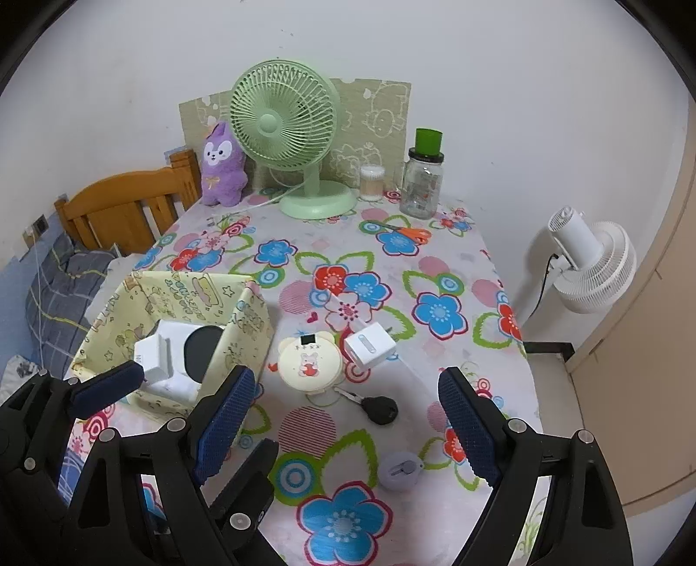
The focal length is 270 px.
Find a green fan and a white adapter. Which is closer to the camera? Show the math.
Green fan: at (283, 109), depth: about 33.1 cm
White adapter: at (370, 345), depth: about 29.2 cm
Compare the depths: 29.2 < 33.1
Closer: white adapter
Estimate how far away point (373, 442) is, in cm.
23.9
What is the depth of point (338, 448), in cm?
23.5
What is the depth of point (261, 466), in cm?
8.7
